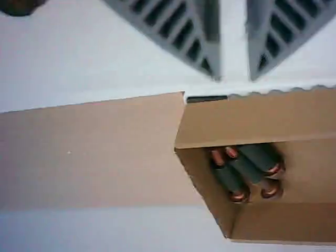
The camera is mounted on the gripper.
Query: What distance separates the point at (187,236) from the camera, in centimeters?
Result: I'd say 25.4 cm.
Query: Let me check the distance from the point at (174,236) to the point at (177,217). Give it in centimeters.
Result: Best guess: 2.1 cm.
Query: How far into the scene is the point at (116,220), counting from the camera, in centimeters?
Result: Close to 26.4 cm.
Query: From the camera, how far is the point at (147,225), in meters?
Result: Roughly 0.259 m from the viewpoint.
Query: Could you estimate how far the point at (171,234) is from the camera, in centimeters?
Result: Somewhere near 25.7 cm.
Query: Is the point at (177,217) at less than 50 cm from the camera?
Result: Yes
